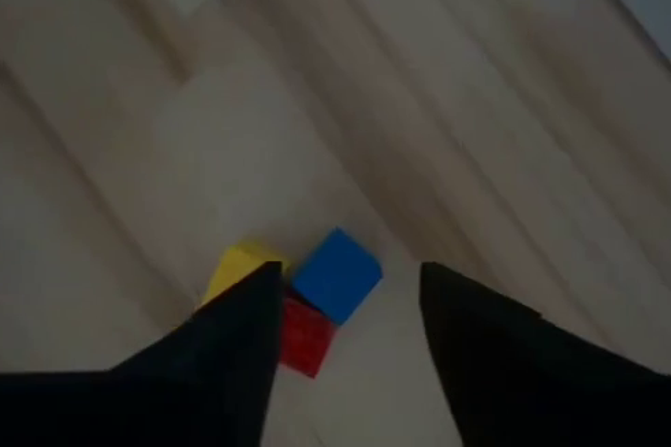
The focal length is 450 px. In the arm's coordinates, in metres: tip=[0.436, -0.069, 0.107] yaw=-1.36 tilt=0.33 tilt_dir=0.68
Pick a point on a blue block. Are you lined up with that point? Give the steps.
Blue block: pixel (338, 276)
Where the gripper would land: (370, 226)
Offset right in the picture ≈ -0.012 m
Offset up in the picture ≈ -0.020 m
Picture right, in the arm's axes = (cos(yaw), sin(yaw)) = (cos(-1.36), sin(-1.36)) = (0.209, -0.978)
Picture up, in the arm's axes = (-sin(yaw), cos(yaw)) = (0.978, 0.209)
Move = offset right · picture right + offset up · picture up = -0.012 · (0.209, -0.978) + (-0.020) · (0.978, 0.209) = (-0.022, 0.008) m
New position = tip + move = (0.436, -0.069) + (-0.022, 0.008) = (0.414, -0.061) m
Distance to move = √((-0.022)² + 0.008²) = 0.023 m
Lined up (within 0.02 m)? 0.023 ≥ 0.02, so no
